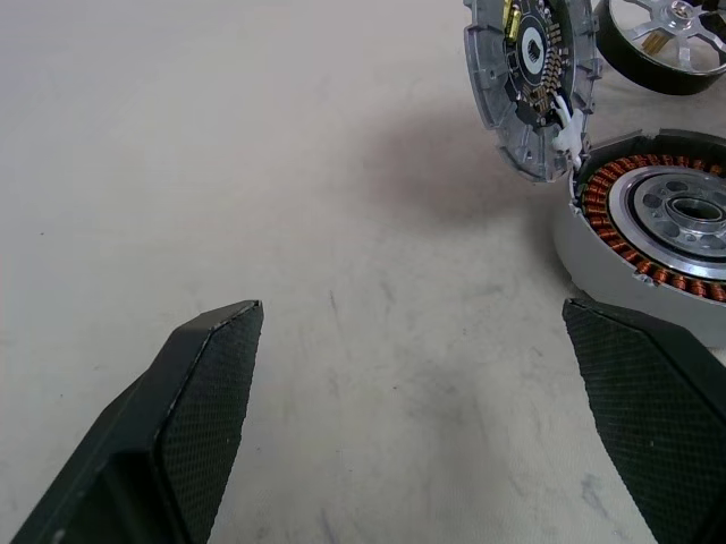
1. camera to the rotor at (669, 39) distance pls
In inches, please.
8.4 in
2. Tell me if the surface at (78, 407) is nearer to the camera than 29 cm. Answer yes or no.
yes
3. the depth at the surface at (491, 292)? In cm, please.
14.9 cm
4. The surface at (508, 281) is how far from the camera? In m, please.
0.152 m
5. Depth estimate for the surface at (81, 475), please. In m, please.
0.054 m
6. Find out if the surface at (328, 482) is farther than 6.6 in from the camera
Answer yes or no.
no
